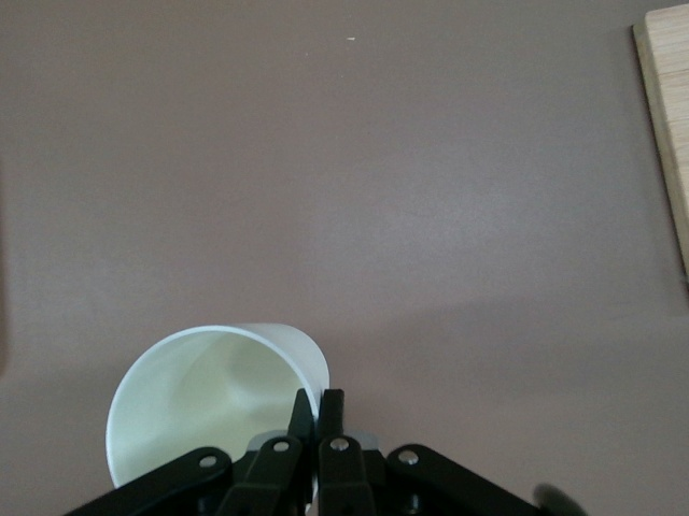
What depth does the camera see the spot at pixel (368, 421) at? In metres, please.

About 0.323 metres.

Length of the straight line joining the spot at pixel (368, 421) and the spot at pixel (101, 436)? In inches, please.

About 8.5 inches.

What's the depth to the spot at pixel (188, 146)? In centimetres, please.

About 34.6 centimetres.

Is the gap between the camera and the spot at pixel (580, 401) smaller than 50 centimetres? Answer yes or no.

Yes.

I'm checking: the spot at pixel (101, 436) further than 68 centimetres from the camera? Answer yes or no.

No.

